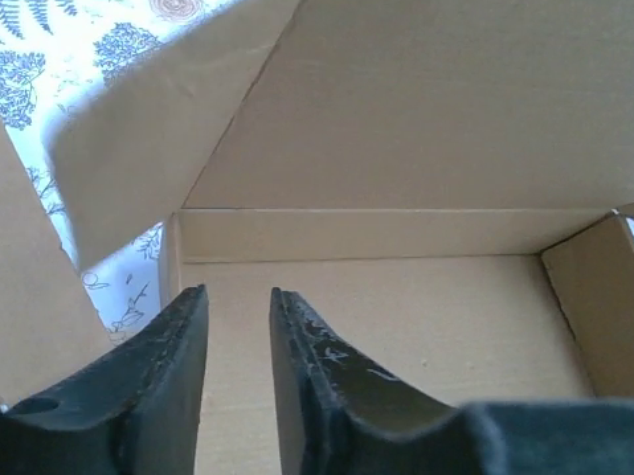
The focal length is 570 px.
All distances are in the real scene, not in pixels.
[request] Quick check: how far is the spot at column 81, row 389 from the spot at column 163, row 340? A rough figure will do.
[reply] 1 inch
[request] So how far away from us is the spot at column 356, row 267 in this picture?
[1] 14 inches
[2] 9 inches
[reply] [1] 14 inches
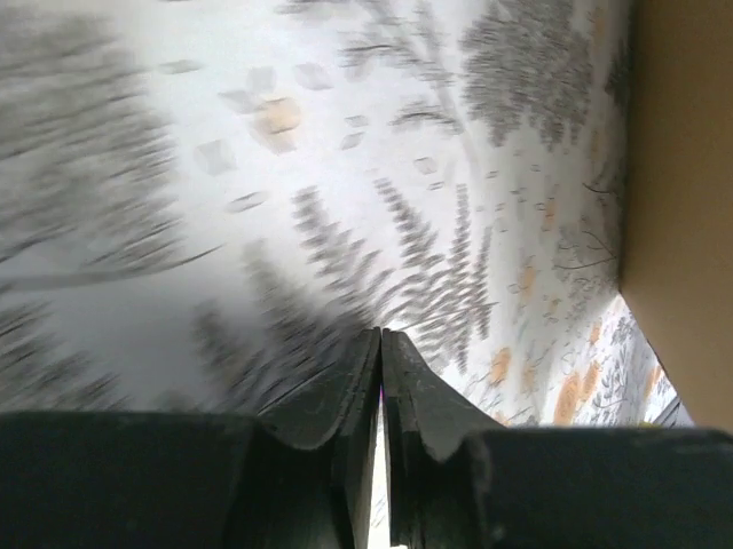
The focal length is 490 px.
[request] Quick check: how far is the spot at column 544, row 360 from the spot at column 203, row 392?
[1] 35 inches
[2] 17 inches
[3] 4 inches
[4] 8 inches
[reply] [4] 8 inches
[request] So how far away from us is the spot at column 544, row 360 in this picture?
[1] 11 inches
[2] 5 inches
[3] 3 inches
[4] 21 inches
[reply] [1] 11 inches
